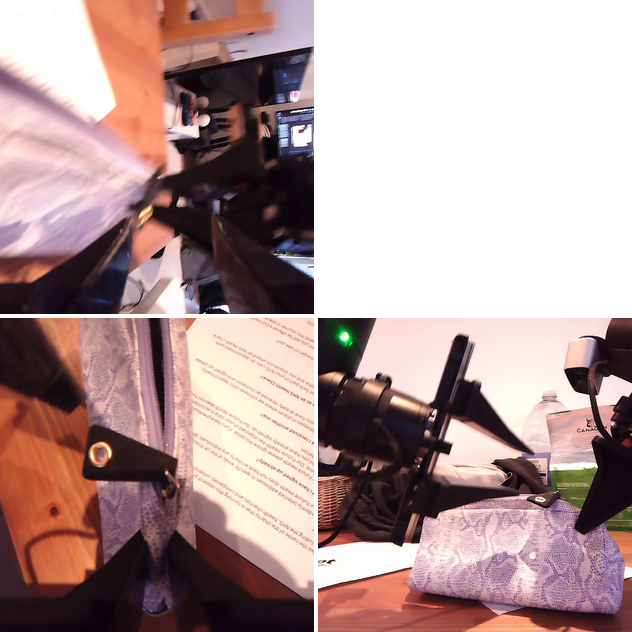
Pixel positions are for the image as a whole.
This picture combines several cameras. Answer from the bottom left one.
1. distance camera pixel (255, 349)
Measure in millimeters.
Roughly 227 mm.
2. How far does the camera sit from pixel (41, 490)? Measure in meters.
Its depth is about 0.211 m.
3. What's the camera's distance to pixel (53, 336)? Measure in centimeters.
Pixel (53, 336) sits about 24.4 cm away.
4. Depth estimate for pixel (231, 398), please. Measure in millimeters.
That's 218 mm.
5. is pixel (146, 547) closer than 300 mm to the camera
yes
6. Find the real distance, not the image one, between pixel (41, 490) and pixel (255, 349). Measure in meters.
Approximately 0.191 m.
